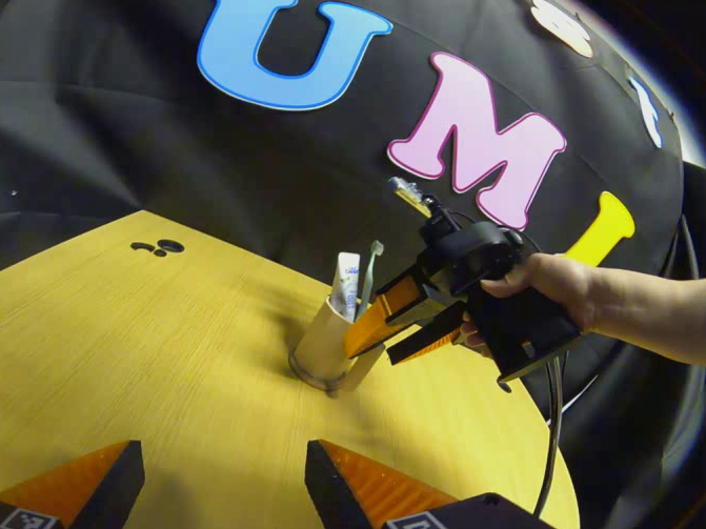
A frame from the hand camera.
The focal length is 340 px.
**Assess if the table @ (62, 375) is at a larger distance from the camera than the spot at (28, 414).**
yes

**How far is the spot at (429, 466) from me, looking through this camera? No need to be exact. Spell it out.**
three hundred fifty-seven millimetres

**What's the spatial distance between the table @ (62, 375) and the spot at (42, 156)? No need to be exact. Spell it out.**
five hundred forty-three millimetres

